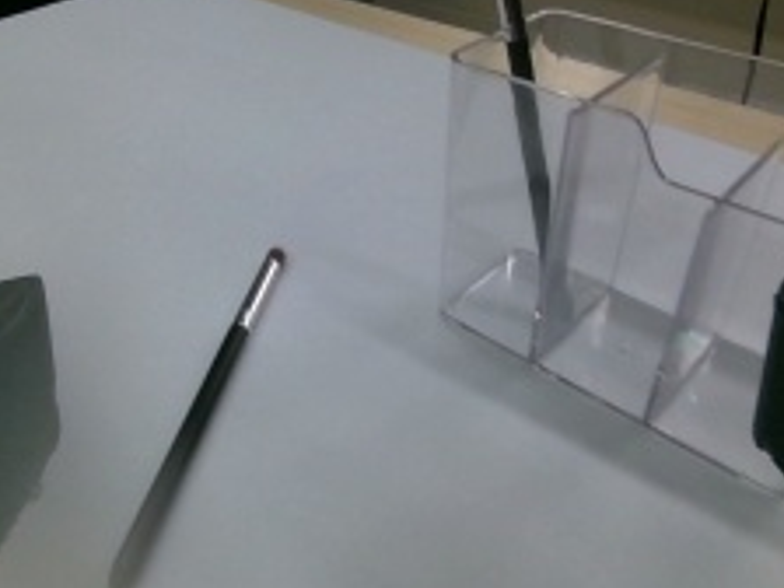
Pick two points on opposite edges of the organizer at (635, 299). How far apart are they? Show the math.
Actual size ≈ 11.4 cm
Opposite edges: (566, 379), (743, 52)
Apparent size = sqrt((743 - 566)^2 + (379 - 52)^2) = 372 px
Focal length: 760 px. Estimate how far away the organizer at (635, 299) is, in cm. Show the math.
Depth = focal length * actual size / apparent size = 760 * 11.4 / 372 = 23.3 cm
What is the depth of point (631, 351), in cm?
22.9
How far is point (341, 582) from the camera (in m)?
0.200
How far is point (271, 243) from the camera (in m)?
0.325
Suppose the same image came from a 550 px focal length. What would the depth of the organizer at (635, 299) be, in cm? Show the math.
Depth = focal length * actual size / apparent size = 550 * 11.4 / 372 = 16.9 cm
